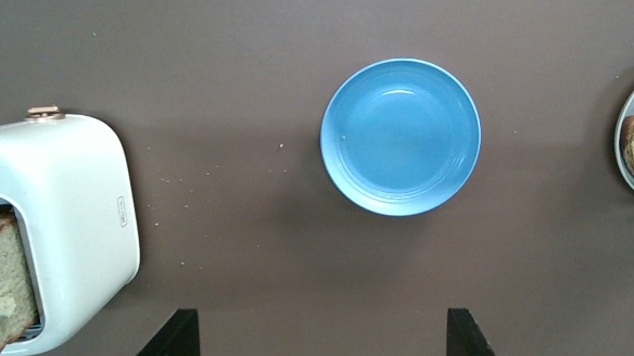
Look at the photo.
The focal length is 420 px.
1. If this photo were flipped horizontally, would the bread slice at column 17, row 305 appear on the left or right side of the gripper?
right
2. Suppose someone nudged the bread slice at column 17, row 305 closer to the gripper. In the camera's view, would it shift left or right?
right
